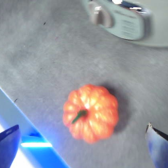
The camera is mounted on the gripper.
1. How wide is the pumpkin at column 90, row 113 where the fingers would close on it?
Something like 81 millimeters.
